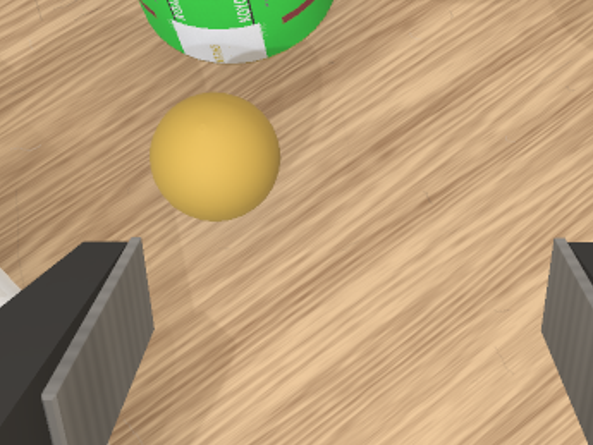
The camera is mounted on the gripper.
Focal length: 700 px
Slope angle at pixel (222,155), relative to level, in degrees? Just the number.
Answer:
29
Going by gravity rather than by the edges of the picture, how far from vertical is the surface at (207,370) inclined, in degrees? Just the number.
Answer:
90
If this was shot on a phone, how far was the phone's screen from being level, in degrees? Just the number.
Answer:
21
